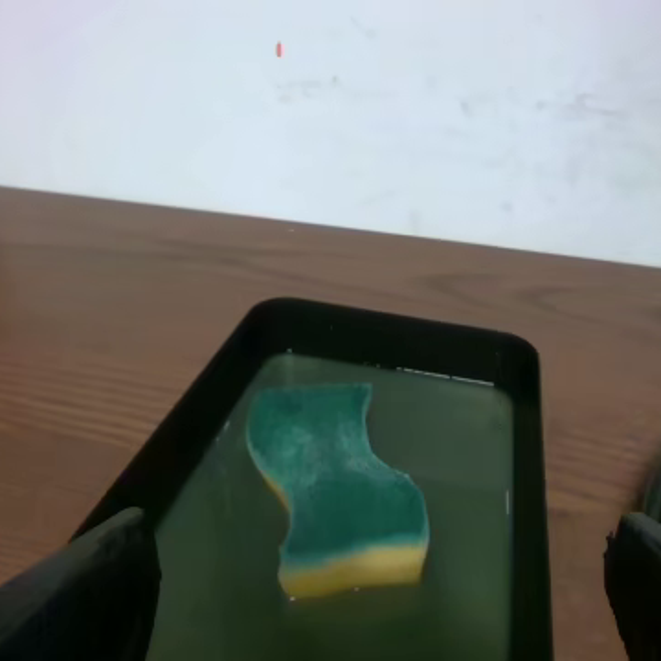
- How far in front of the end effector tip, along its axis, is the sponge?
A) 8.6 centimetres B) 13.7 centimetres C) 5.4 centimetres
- B
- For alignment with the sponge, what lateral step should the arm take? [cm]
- Left by 1.3 centimetres
